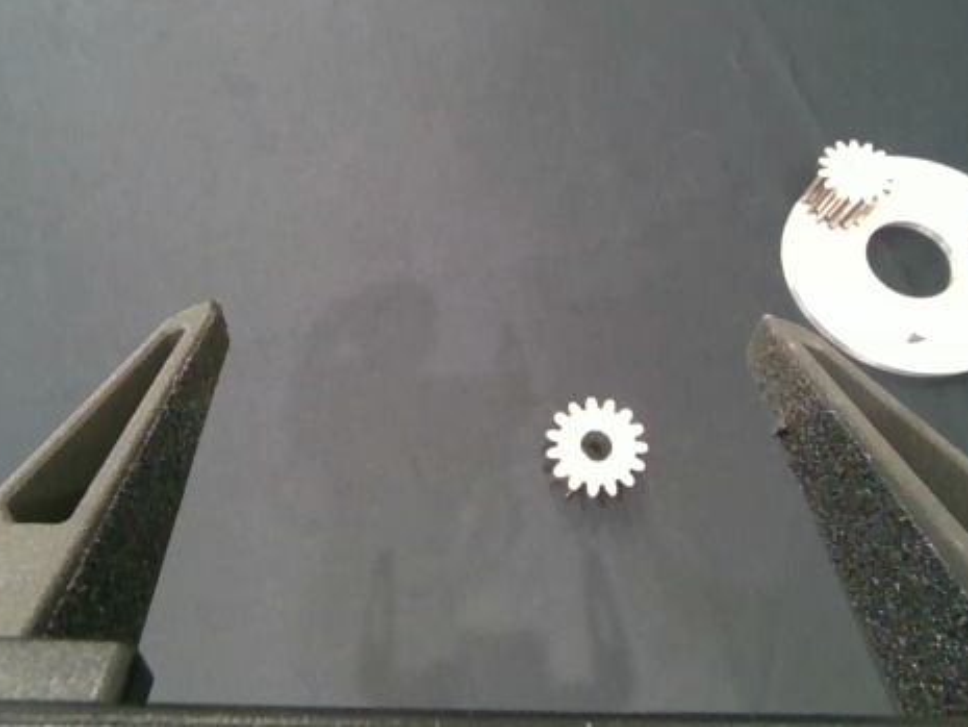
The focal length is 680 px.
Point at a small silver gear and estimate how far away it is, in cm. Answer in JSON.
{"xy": [852, 184], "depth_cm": 38.5}
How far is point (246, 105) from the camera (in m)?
0.471
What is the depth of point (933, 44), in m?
0.454
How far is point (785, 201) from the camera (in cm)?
41.8
